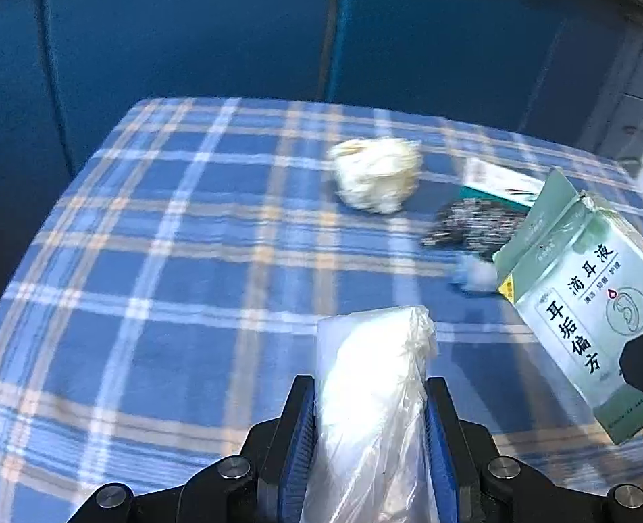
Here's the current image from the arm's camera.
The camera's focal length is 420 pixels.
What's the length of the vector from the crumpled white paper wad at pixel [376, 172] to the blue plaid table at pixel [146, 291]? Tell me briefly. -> That's roughly 15.3 cm.
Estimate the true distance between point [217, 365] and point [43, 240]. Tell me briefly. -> 16.6 cm
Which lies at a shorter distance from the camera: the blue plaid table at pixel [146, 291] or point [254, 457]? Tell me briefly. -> Point [254, 457], it seems.
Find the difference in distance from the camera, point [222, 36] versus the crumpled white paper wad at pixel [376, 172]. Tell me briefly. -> 21.2 cm behind.
